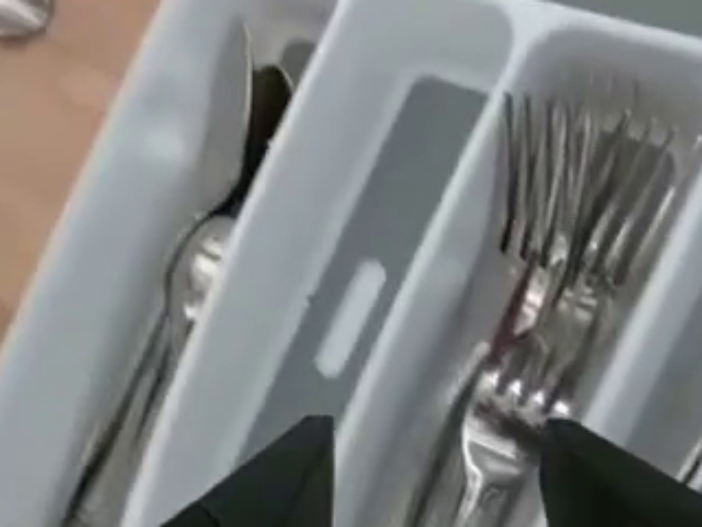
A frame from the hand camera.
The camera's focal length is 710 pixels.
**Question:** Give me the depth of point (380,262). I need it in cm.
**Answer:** About 24 cm from the camera.

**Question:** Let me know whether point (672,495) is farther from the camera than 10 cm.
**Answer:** No.

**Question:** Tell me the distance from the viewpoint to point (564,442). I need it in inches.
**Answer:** Roughly 4 in from the viewpoint.

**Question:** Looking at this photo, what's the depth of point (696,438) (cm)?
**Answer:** Close to 18 cm.

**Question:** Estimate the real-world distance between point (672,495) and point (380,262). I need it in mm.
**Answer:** 172 mm or so.

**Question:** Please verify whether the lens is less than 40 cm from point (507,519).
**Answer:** Yes.

